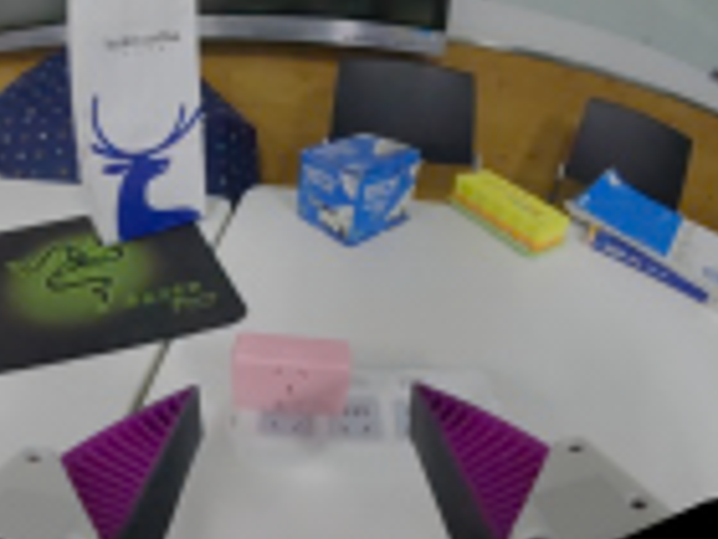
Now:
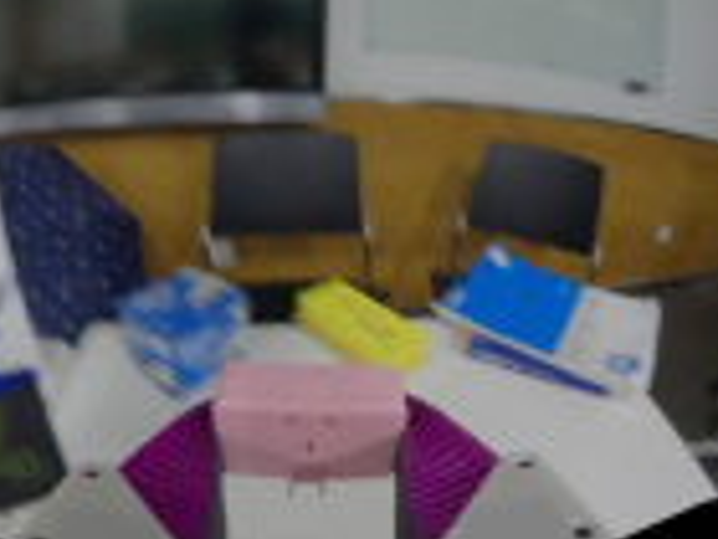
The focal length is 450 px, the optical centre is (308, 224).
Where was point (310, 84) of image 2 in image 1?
[432, 22]
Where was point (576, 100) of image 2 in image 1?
[668, 77]
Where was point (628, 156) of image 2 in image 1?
[710, 139]
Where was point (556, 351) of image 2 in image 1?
[667, 255]
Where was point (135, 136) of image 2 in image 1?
[256, 53]
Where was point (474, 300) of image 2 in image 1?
[599, 205]
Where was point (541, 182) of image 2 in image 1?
[635, 143]
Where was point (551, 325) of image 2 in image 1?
[662, 235]
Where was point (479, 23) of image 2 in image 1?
out of view
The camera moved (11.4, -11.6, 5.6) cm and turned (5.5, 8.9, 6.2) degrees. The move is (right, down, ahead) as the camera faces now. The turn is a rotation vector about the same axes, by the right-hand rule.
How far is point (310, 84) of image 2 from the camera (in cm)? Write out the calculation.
In image 1: (432, 22)
Lens distortion: too large to triangulate
Depth by eye ≈ 129.7 cm
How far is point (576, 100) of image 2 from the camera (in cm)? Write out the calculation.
In image 1: (668, 77)
Lens distortion: too large to triangulate
Depth by eye ≈ 152.4 cm
